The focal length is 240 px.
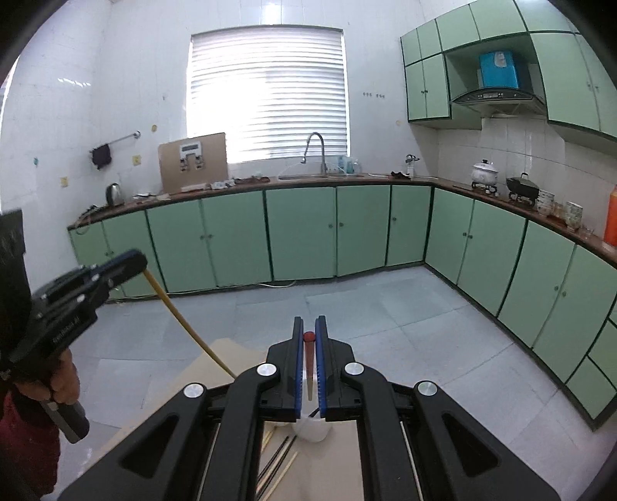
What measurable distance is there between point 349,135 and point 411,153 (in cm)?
72.2

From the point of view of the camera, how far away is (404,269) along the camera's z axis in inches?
79.20

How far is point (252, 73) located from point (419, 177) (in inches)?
71.21

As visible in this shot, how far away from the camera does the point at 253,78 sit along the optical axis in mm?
1567

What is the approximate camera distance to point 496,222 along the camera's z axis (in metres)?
1.15

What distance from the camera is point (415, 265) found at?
6.793 ft

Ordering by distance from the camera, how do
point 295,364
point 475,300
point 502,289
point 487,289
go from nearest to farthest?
point 295,364 < point 502,289 < point 487,289 < point 475,300

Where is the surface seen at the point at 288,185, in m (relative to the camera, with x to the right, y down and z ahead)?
(-0.134, -0.506, 1.505)

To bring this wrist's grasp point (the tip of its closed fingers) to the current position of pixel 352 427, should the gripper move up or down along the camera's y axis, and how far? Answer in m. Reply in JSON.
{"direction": "down", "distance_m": 0.280}

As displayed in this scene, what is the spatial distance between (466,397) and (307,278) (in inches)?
55.85

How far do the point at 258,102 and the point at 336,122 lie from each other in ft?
2.37

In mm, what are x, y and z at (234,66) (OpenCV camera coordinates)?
(-647, -1714, 1474)

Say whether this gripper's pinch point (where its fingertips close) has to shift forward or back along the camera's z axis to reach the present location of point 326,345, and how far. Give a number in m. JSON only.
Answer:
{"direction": "back", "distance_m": 0.033}

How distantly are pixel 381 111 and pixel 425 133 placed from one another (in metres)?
0.58

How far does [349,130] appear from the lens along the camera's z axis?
1936mm

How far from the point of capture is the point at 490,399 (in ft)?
2.46

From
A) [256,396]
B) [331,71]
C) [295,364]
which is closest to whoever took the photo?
[256,396]

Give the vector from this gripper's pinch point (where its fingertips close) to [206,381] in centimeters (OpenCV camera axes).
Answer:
(-23.9, 24.2, 34.1)

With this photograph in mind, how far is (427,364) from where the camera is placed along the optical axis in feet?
3.44

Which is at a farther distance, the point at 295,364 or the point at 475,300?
the point at 475,300

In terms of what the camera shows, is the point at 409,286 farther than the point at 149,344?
Yes

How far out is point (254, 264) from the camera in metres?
1.70

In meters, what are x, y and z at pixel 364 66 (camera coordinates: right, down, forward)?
(0.542, -1.897, 1.664)

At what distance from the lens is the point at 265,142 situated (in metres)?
1.85

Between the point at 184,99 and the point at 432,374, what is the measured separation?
266.0 cm

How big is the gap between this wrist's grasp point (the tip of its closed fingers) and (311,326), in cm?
131.7

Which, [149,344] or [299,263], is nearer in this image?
[149,344]
